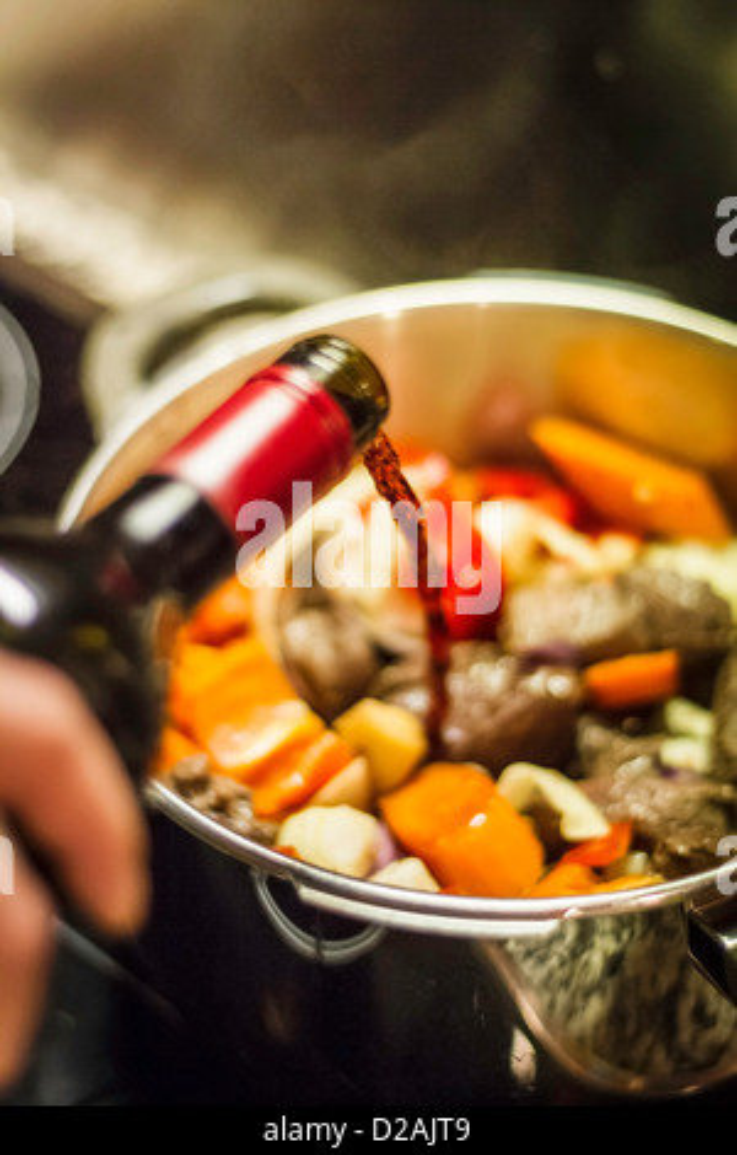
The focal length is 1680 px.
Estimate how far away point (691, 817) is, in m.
0.449
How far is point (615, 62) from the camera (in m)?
0.580
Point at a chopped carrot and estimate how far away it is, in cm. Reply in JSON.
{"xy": [465, 831], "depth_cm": 42.8}
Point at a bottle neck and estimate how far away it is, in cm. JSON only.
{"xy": [244, 473], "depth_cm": 35.8}
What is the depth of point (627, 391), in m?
0.538
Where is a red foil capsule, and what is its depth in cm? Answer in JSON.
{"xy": [266, 446], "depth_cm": 35.9}
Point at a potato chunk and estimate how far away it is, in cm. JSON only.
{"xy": [384, 740], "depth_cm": 46.5}
